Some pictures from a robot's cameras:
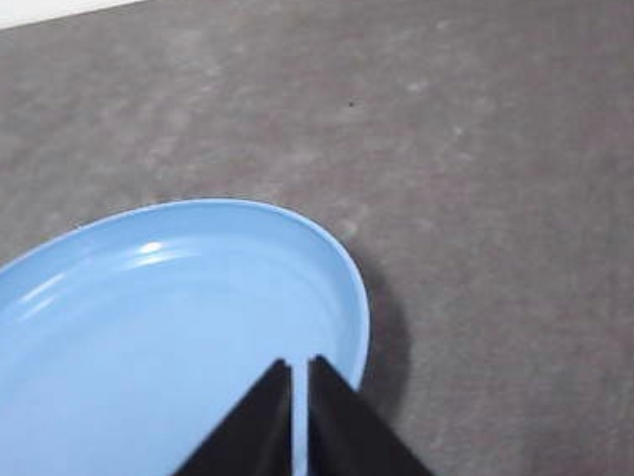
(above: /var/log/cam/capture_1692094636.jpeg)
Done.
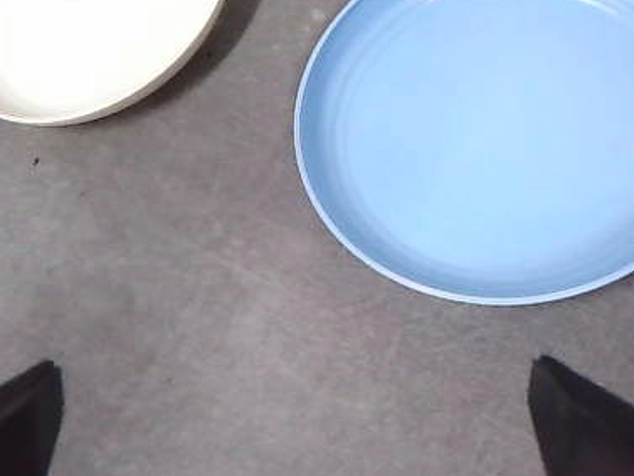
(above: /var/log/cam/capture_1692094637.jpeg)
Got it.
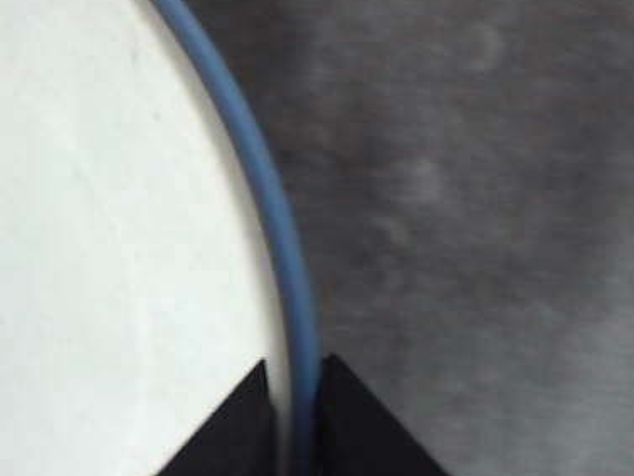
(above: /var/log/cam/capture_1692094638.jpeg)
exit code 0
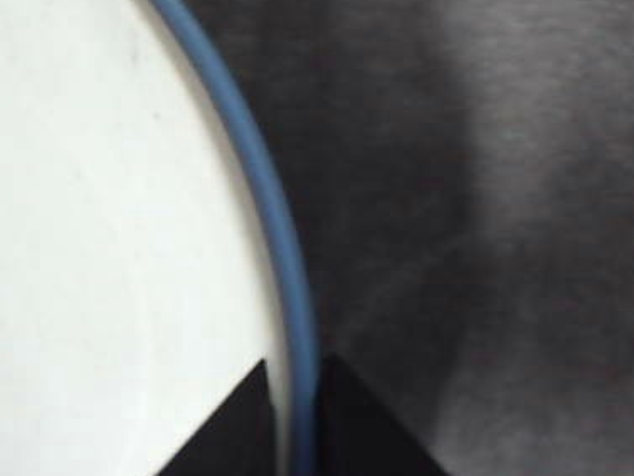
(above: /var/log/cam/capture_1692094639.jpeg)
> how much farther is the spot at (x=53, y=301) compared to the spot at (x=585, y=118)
Looks like 4.0 centimetres.
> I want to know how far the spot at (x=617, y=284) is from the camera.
12.7 centimetres from the camera.
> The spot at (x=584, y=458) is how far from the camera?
It's about 12.9 centimetres away.
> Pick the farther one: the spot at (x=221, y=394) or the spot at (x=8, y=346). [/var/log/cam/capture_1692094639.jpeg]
My answer is the spot at (x=8, y=346).
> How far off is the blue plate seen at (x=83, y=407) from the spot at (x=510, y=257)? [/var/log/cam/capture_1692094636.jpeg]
Looks like 18.1 centimetres.
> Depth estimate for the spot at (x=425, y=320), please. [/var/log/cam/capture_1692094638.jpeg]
Around 22.1 centimetres.
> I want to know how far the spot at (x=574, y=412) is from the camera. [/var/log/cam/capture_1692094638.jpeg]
The camera is 20.1 centimetres from the spot at (x=574, y=412).
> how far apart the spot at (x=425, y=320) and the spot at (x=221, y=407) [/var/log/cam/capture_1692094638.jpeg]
Estimated: 12.4 centimetres.
